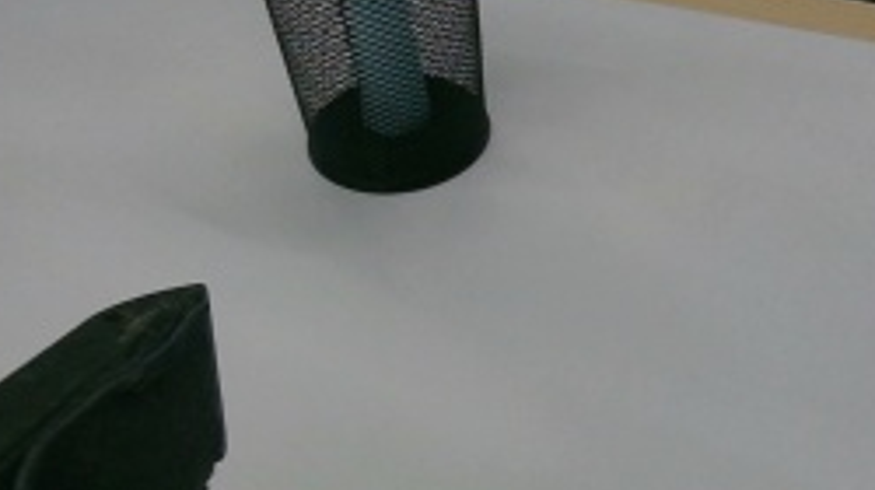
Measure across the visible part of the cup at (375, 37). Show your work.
Real size: about 7.5 cm
Endpoints: (279, 43), (478, 32)
Apparent size = sqrt((478 - 279)^2 + (43 - 32)^2) = 199 px
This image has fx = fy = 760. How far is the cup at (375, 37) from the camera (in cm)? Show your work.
Depth = focal length * real size / apparent size = 760 * 7.5 / 199 = 28.6 cm
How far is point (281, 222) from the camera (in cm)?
31.2
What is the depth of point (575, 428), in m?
0.24
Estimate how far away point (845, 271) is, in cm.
28.2
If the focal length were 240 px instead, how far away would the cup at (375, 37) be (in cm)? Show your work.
Depth = focal length * real size / apparent size = 240 * 7.5 / 199 = 9.0 cm
